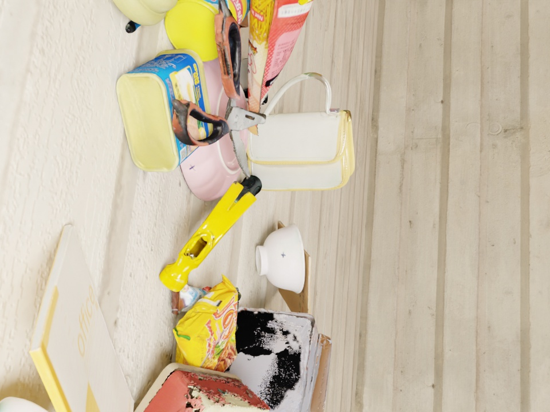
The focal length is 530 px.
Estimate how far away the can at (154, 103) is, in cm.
51.6
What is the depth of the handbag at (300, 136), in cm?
80.2
